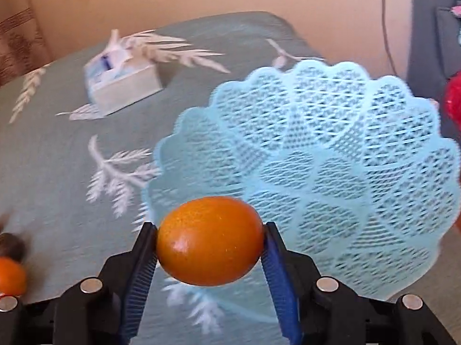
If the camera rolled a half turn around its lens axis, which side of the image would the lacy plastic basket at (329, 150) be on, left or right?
left

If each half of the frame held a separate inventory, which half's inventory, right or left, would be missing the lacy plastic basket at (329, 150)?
left

